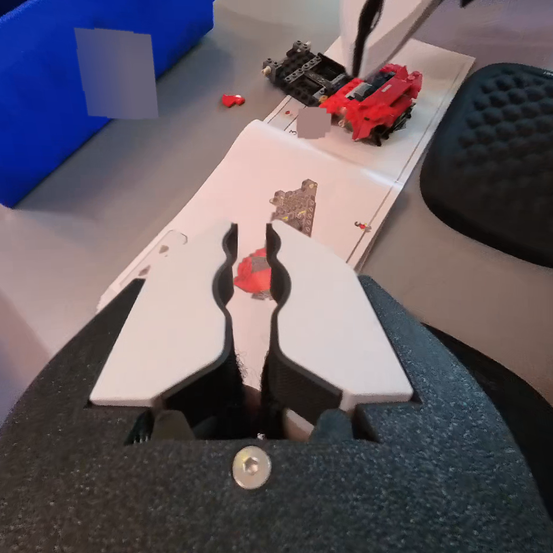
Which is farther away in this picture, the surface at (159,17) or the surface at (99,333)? I think the surface at (159,17).
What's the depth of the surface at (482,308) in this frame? It's about 0.210 meters away.
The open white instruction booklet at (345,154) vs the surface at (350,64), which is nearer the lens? That's the surface at (350,64).
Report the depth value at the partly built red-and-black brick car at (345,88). Somewhere near 0.259 meters.
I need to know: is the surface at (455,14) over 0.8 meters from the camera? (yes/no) no
